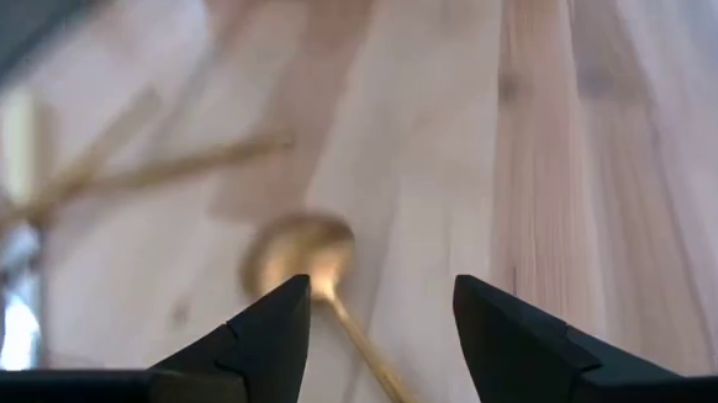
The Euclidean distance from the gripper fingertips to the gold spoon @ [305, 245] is 8.0 cm.
